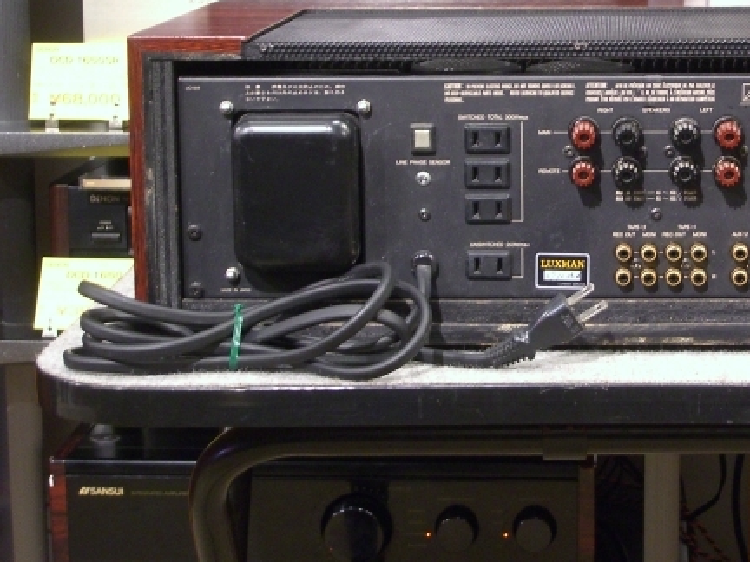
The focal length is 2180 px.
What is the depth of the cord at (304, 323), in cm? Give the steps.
Endpoints: (79, 319), (591, 319)
True size ≈ 28.7 cm
Apparent size = 591 − 79 = 512 px
Distance from the camera = focal length × true size ÷ apparent size = 2180 × 28.7 ÷ 512 = 122.2 cm
